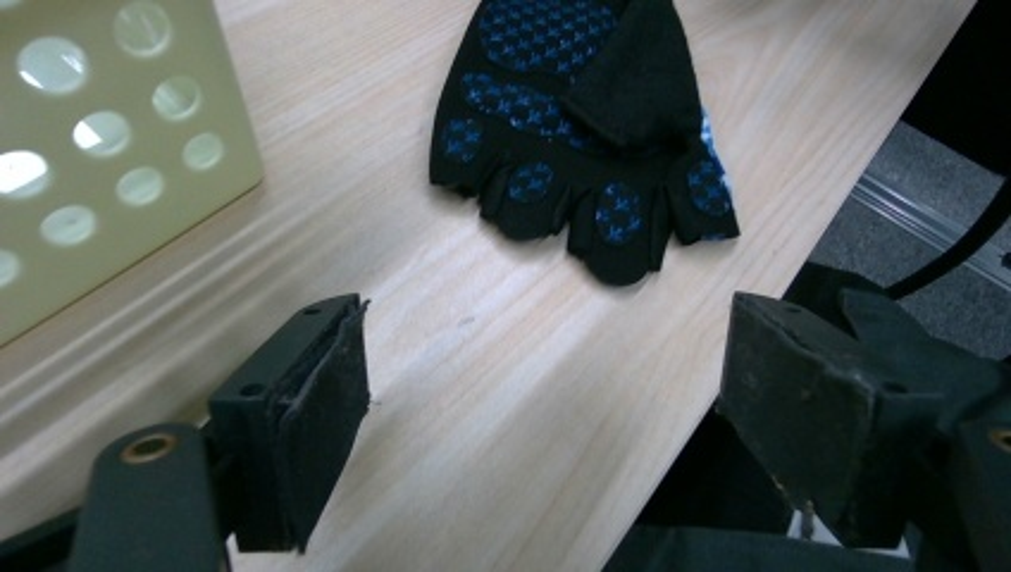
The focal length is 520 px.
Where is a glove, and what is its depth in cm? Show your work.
Position in the image: (573, 141)
Opposite edges: (432, 143), (711, 143)
Apparent size = 711 - 432 = 279 px
True size ≈ 8.5 cm
Distance = focal length · true size / apparent size = 520 · 8.5 / 279 = 15.8 cm
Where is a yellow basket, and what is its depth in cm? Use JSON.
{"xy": [132, 156], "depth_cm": 10.3}
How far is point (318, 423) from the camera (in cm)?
7.4
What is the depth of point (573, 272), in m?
0.140
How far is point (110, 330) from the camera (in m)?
0.114
